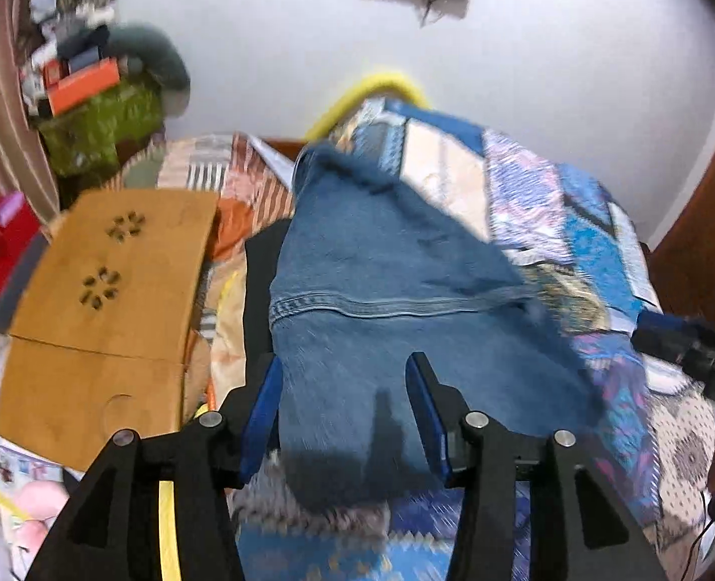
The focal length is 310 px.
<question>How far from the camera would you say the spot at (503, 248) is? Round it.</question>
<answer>44 cm</answer>
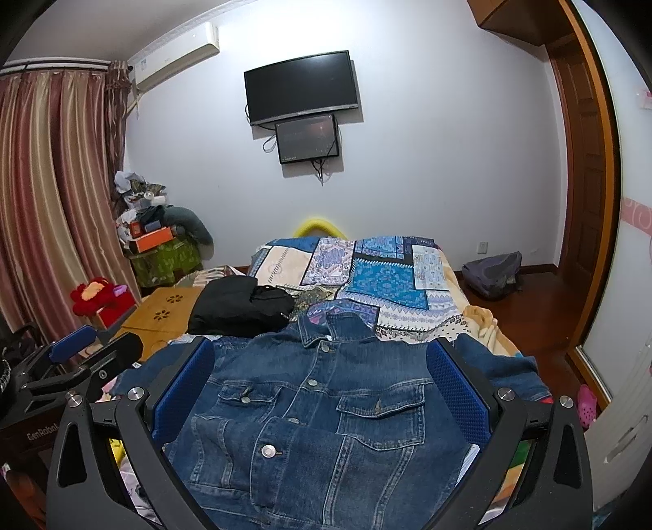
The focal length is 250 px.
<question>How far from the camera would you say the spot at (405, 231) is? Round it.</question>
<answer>168 cm</answer>
